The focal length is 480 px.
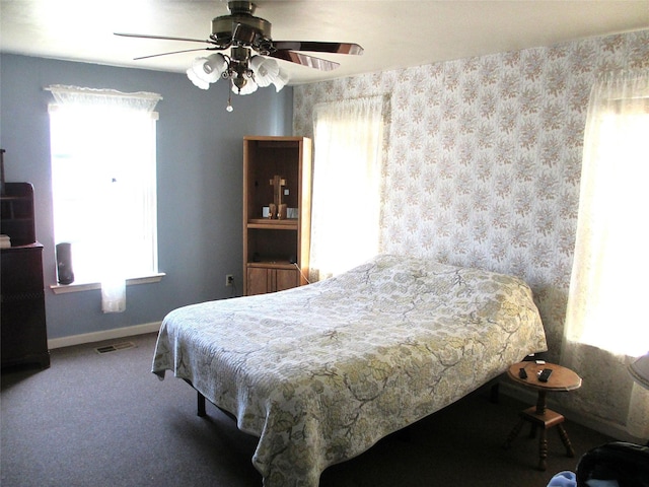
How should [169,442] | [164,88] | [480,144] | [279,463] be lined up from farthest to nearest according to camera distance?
[164,88]
[480,144]
[169,442]
[279,463]

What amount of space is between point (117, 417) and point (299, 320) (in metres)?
1.29

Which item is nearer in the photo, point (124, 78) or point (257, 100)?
point (124, 78)

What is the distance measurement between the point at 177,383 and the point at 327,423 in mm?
1796

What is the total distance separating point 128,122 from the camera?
4.27 metres

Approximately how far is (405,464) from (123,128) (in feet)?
11.6

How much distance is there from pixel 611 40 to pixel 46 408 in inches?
164

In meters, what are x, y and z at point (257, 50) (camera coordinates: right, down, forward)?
(-0.34, -0.96, 2.42)

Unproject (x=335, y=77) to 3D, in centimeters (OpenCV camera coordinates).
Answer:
(10, -155, 454)

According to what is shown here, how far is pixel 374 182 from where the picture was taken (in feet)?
14.1

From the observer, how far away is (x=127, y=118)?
4246 millimetres

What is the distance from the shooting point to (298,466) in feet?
6.51

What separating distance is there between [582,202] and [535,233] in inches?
14.6

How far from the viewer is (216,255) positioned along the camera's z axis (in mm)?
4934

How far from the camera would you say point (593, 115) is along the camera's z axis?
2959mm

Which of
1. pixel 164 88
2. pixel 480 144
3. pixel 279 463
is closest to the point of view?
pixel 279 463

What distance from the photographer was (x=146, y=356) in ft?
13.1

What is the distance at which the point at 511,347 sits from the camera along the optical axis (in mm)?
2963

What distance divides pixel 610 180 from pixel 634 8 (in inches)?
37.0

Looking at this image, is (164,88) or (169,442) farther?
(164,88)

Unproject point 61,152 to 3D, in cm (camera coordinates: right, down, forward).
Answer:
(-219, -75, 402)

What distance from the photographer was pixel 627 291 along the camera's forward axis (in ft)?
9.47

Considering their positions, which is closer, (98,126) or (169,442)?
(169,442)
